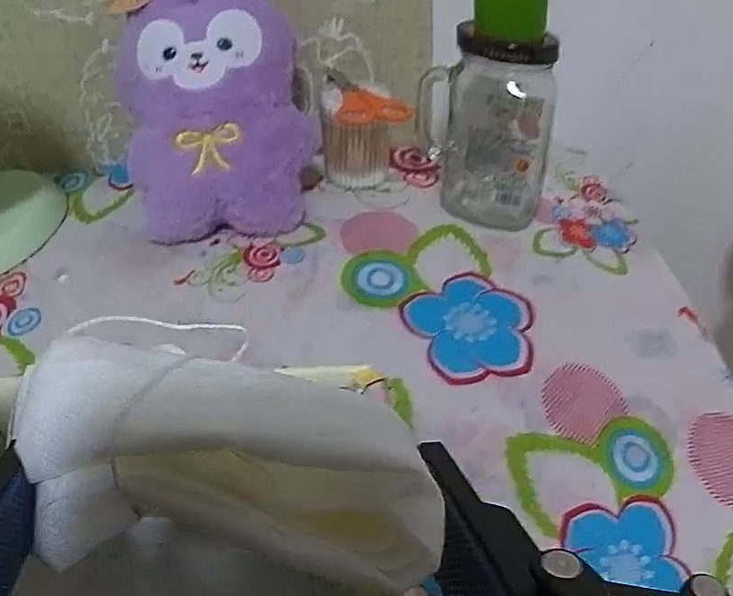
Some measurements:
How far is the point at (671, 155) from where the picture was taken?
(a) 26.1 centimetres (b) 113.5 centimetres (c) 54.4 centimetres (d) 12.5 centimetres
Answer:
c
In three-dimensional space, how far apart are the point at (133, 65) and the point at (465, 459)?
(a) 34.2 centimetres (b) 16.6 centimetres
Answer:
a
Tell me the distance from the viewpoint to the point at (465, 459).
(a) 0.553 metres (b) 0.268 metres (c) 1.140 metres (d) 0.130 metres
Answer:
b
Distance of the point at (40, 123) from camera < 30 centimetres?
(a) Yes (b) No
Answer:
b
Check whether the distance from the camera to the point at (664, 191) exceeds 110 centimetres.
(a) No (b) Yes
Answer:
a
